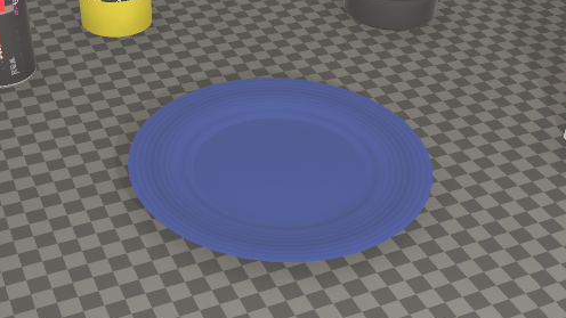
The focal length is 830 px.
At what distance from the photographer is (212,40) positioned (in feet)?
2.905

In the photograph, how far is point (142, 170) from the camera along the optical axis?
68.0 centimetres

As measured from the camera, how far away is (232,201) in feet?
2.194

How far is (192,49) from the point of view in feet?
2.848

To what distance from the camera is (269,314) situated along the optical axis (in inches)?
22.78

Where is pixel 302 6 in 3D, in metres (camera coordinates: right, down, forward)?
(0.023, -0.174, 0.959)

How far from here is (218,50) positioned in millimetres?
869

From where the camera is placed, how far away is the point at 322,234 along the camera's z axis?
0.633 m

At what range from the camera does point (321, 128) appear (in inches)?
29.83

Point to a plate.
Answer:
(280,170)

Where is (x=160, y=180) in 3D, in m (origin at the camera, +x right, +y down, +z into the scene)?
(-0.100, 0.018, 0.673)
